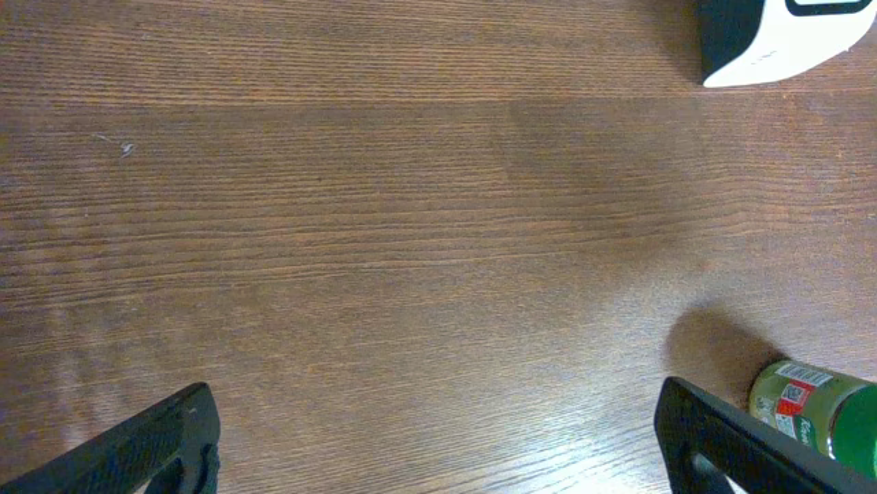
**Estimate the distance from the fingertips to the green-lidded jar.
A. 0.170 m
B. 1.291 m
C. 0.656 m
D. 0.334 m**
D. 0.334 m

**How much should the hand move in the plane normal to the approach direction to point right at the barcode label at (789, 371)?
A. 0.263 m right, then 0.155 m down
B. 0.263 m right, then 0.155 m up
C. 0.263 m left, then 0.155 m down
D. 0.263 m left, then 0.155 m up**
A. 0.263 m right, then 0.155 m down

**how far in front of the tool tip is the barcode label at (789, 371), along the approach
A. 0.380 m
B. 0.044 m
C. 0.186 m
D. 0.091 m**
C. 0.186 m

